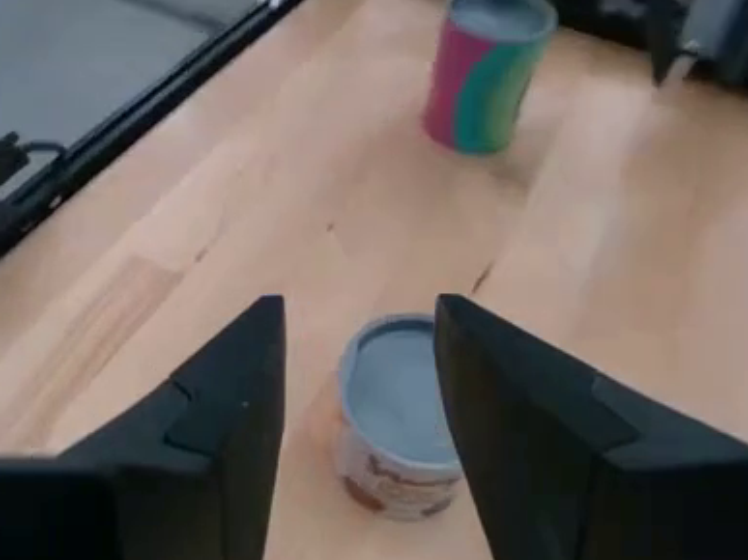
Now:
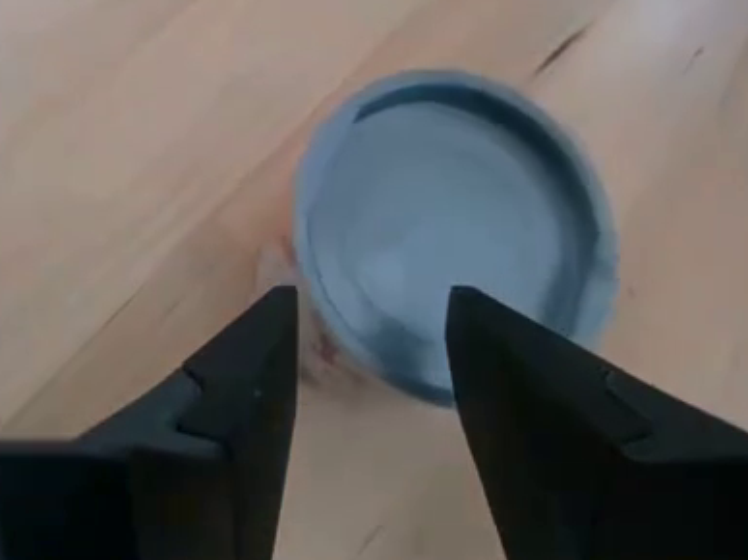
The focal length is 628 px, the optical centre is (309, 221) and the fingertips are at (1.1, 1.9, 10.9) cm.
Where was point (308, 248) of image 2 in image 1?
[352, 410]
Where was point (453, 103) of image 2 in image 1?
[415, 329]
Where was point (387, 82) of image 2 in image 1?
[374, 323]
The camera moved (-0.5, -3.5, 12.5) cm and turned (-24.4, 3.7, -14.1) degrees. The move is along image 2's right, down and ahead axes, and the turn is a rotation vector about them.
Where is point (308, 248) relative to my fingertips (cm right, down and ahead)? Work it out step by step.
Match in image 1: (352, 410)
Lens distortion: small
Without the rotation = (352, 410) rotated by (24.4, -3.7, 14.1) degrees = (297, 139)
Shift in y = 139 - 248 = -109 px
Pixels from centre = 139 - 221 = -82 px
Depth = (focal length * move down - pixels from centre * move ahead) / shift = (628 * (-3.5) - (-82) * 12.5) / (-109) = (-2198 - (-1025)) / (-109) = -1173 / (-109) = 10.8 cm
Right of the camera = (x - centre x) * depth / focal length = (308 - 309) * 10.8 / 628 = 0.0 cm
Down from the camera = (y - centre y) * depth / focal length = (248 - 221) * 10.8 / 628 = 0.5 cm
Offset = (right, down, depth) - fingertips = (0.0, 0.5, 10.8) - (1.1, 1.9, 10.9) = (-1.1, -1.4, -0.1) cm
Would closing now pinch that exact spot? maybe
